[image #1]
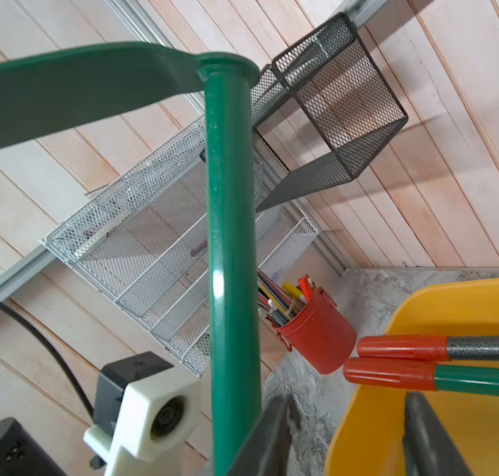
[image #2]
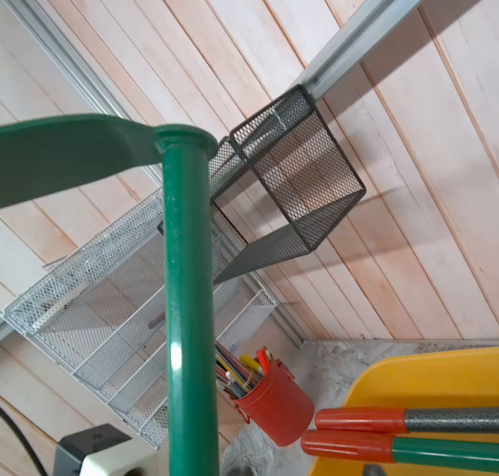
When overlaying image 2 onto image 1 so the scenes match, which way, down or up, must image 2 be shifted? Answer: Up.
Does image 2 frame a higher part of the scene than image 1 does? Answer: Yes.
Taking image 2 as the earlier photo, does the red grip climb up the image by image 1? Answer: Yes.
